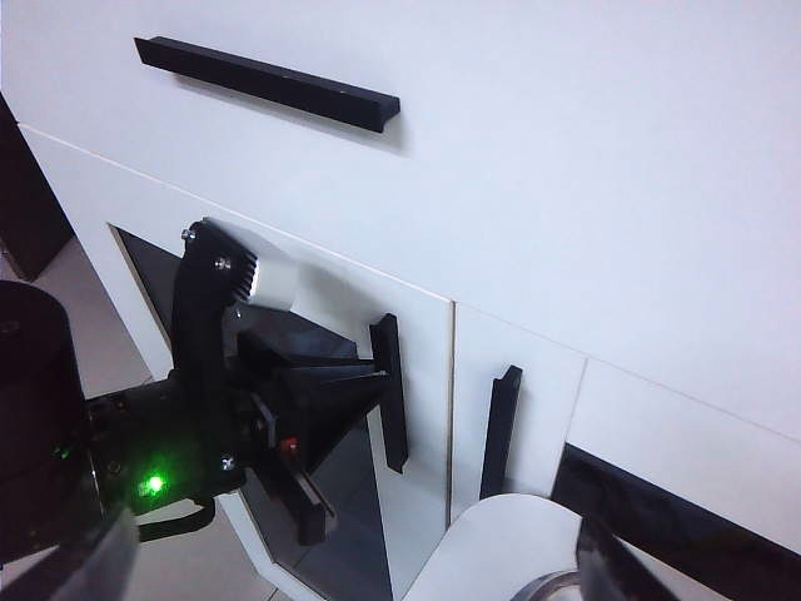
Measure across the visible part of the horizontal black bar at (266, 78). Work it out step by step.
Actual size ≈ 1.5 cm
Edges: (261, 98), (270, 64)
Apparent size = sqrt((270 - 261)^2 + (98 - 64)^2) = 35 px
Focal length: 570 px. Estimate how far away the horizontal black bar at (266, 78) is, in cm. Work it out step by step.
Distance from the camera = focal length * actual size / apparent size = 570 * 1.5 / 35 = 24.4 cm
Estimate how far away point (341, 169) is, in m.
0.269
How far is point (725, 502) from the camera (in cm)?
26.1
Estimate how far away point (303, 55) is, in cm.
24.0
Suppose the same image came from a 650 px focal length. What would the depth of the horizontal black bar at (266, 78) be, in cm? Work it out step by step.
Distance from the camera = focal length * actual size / apparent size = 650 * 1.5 / 35 = 27.9 cm
